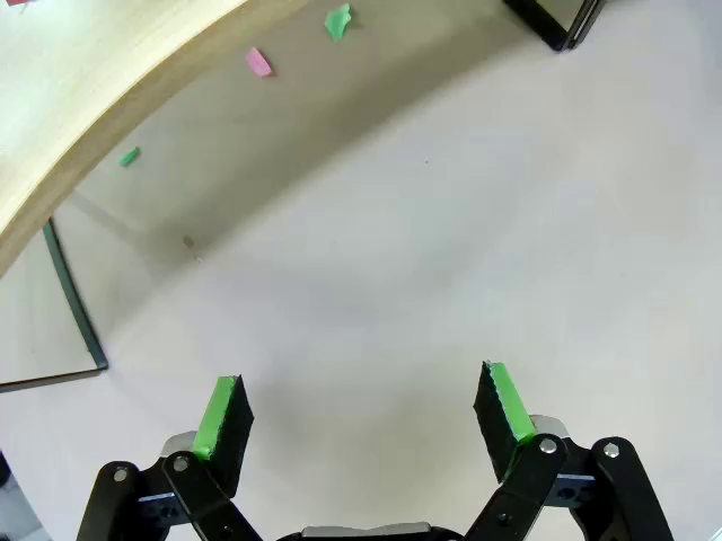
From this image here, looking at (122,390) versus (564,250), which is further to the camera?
(122,390)

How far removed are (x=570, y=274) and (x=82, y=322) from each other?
0.337 m

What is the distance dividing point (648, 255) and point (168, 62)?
0.269m

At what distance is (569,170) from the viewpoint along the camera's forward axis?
0.225 m

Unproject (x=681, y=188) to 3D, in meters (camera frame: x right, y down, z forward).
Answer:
(0.221, -0.060, 0.215)

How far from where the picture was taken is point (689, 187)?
214 millimetres

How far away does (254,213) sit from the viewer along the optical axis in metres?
0.245

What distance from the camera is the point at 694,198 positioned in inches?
8.39

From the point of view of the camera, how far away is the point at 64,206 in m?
0.267

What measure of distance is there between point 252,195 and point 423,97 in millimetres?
124

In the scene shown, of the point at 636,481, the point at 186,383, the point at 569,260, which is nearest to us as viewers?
the point at 636,481

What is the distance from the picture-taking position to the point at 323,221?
0.240m

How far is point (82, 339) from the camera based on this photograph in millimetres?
255

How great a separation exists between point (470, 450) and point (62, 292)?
12.37 inches

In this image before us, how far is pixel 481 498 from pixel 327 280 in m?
0.164

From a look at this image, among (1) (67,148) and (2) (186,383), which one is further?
(2) (186,383)

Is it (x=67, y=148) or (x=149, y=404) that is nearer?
(x=67, y=148)

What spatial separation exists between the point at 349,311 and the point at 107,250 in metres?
0.182

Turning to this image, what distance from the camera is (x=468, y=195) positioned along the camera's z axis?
0.759 ft

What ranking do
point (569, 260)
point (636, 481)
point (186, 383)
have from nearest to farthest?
point (636, 481), point (569, 260), point (186, 383)

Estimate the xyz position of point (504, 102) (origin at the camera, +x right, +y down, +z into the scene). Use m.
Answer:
(0.091, -0.111, 0.233)

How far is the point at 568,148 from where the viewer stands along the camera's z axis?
226 mm

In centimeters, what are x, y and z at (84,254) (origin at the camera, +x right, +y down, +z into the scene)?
(-21.0, -1.7, 26.0)
